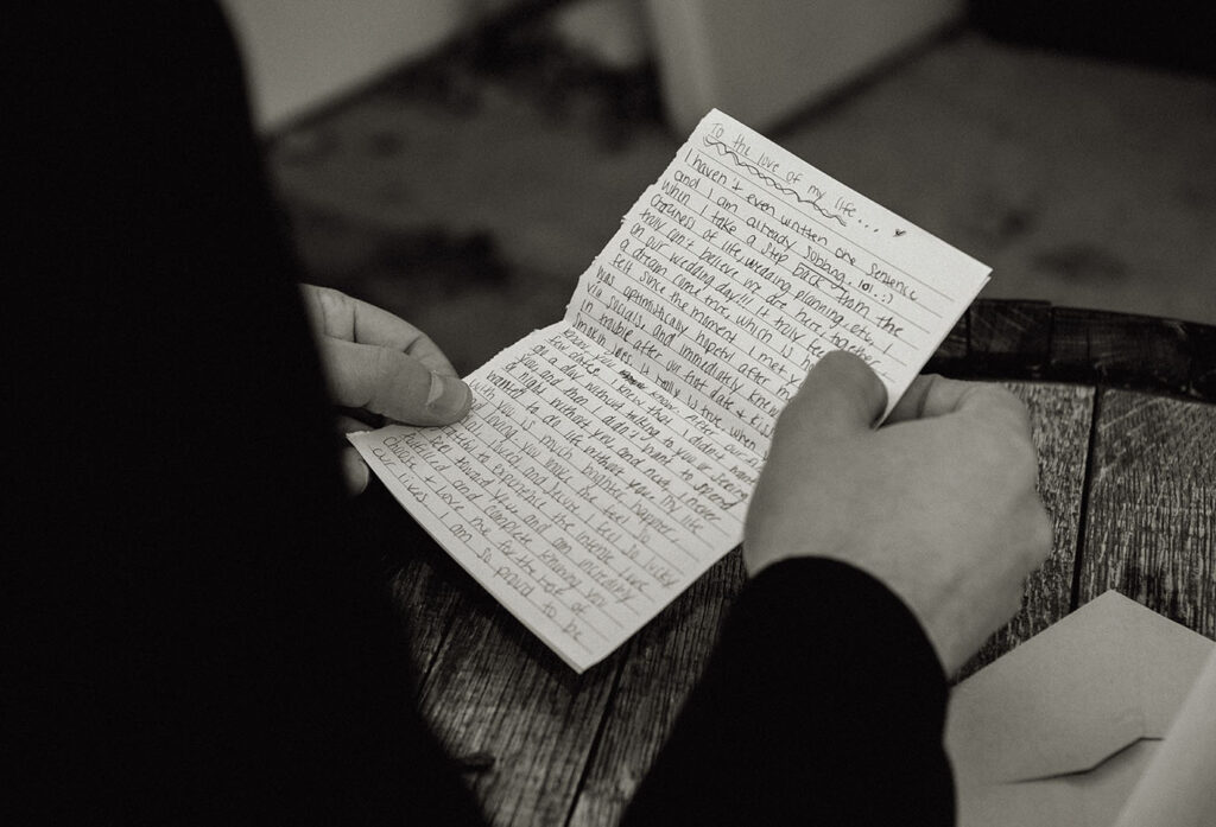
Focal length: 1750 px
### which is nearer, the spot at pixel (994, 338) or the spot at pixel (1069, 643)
The spot at pixel (1069, 643)

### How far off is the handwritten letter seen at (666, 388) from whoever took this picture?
53.4cm

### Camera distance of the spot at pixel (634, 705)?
48.7cm

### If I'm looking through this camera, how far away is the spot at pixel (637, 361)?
54.0cm

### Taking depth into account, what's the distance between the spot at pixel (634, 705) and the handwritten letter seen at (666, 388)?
10.2cm

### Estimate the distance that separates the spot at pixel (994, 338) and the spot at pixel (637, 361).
13.1cm

